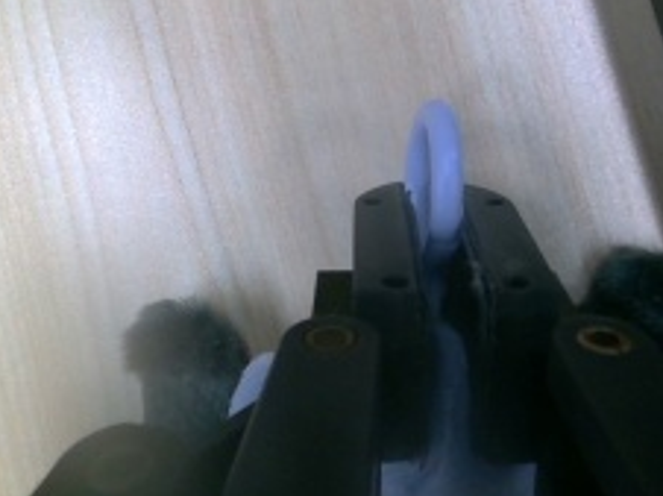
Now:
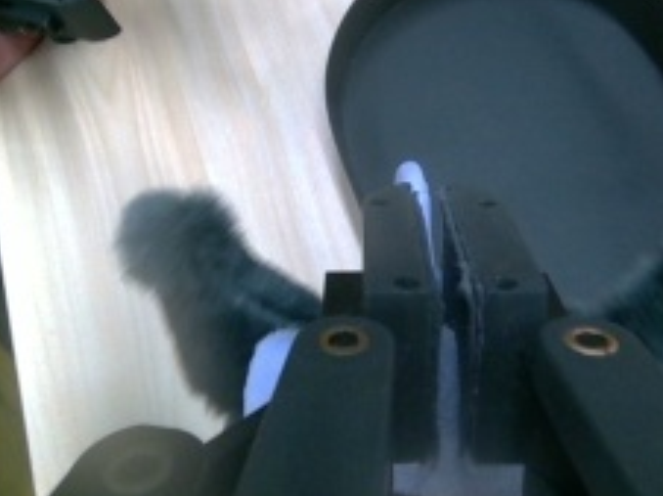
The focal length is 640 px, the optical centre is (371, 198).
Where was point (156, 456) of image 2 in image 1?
on the gripper
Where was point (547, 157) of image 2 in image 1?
out of view
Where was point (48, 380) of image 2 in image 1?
out of view
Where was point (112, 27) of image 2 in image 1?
out of view
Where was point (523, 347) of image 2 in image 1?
on the gripper
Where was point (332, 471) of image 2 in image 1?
on the gripper
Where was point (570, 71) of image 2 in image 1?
out of view
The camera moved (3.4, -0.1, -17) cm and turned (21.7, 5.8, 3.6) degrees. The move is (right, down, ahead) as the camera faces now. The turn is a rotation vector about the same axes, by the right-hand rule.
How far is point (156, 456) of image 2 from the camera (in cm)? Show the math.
In image 1: it moves with the camera, so can't triangulate
Depth ≈ 5.8 cm
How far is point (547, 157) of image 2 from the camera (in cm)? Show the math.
In image 1: out of view, so can't triangulate
Depth ≈ 28.0 cm
